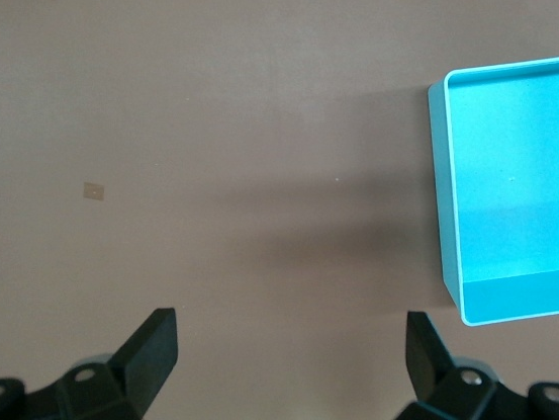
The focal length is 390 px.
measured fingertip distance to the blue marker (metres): Blue marker not found
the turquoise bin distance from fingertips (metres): 0.42
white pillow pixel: Not in frame
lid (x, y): No lid in view
